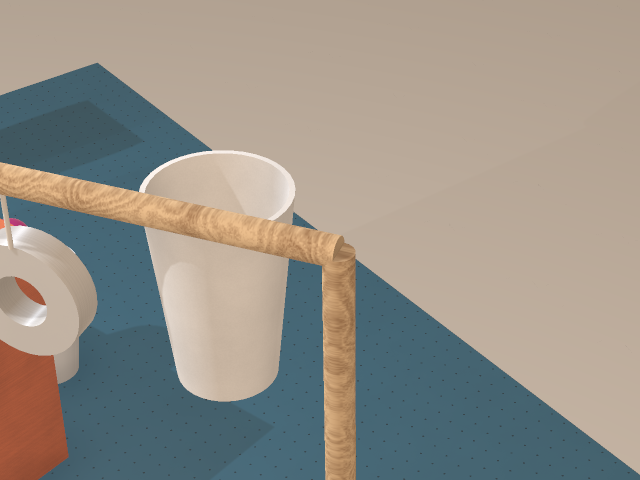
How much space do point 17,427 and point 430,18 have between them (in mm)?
2223

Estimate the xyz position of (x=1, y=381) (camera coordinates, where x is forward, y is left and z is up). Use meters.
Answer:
(1.138, 0.240, -0.107)

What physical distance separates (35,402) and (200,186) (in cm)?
45.0

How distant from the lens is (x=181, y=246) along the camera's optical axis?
727mm

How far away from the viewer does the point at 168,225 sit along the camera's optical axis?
2.336ft

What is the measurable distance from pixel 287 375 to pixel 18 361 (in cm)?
26.6

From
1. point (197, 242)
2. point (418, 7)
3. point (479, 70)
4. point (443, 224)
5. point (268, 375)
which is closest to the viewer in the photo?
point (197, 242)

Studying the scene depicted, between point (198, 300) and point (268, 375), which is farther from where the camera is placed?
point (268, 375)

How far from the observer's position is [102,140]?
1.645 m

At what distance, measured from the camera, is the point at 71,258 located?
2.562ft

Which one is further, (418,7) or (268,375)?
(418,7)

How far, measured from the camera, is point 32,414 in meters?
1.180

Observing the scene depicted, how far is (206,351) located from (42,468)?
49.1cm

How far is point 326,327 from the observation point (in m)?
0.711

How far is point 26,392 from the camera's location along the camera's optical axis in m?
1.165

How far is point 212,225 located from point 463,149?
2.138 m

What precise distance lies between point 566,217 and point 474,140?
0.968 feet

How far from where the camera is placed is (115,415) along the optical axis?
1277 millimetres

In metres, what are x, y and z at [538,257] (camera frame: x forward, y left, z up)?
(2.527, -0.366, -0.029)

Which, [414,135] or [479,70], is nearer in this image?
[414,135]

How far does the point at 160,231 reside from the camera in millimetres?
730

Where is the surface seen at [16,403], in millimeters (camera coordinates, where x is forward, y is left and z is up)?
(1160, 234, -126)

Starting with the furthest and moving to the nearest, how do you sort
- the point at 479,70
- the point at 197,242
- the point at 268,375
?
the point at 479,70
the point at 268,375
the point at 197,242
